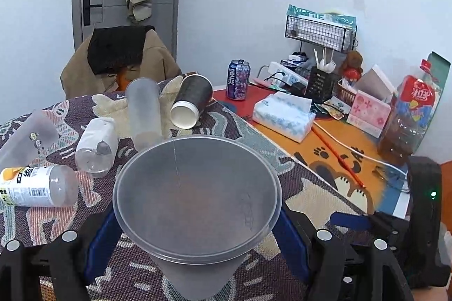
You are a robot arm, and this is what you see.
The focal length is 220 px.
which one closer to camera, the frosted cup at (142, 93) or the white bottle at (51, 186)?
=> white bottle
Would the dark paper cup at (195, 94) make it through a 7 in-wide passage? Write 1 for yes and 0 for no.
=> 1
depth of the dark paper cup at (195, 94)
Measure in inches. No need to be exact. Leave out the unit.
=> 19
